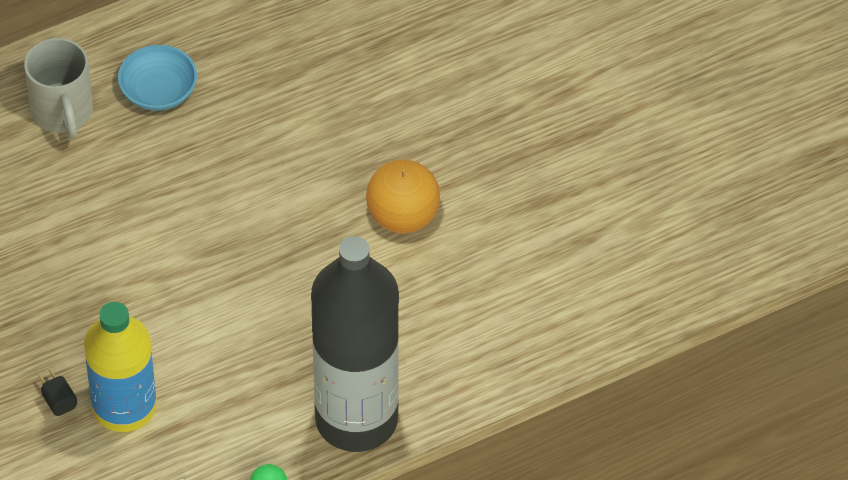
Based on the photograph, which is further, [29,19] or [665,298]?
[29,19]

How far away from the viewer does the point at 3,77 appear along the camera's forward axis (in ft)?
13.38

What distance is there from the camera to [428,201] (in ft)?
12.85

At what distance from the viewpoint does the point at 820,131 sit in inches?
159.28

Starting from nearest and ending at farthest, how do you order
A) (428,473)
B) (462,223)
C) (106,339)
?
(106,339), (462,223), (428,473)

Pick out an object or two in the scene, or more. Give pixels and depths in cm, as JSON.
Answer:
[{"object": "mug", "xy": [59, 86], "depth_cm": 397.0}, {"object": "bowl", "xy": [157, 77], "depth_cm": 407.6}]

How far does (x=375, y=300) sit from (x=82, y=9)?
1.57 meters

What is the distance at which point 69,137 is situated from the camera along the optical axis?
399.1cm

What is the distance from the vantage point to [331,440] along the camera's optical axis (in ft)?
12.46

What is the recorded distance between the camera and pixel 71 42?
4.00 m

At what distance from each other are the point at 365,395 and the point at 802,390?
1141mm

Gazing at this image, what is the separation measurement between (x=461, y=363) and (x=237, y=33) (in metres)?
0.51

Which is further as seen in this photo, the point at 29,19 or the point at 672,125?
the point at 29,19

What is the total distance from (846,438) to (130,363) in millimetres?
1281

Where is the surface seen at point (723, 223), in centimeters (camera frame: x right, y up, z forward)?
(32.8, 1.8, 397.3)

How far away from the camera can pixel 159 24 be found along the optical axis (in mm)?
4125

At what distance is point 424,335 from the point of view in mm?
3886

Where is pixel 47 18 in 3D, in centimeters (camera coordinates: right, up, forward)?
(-52.4, 30.8, 505.2)
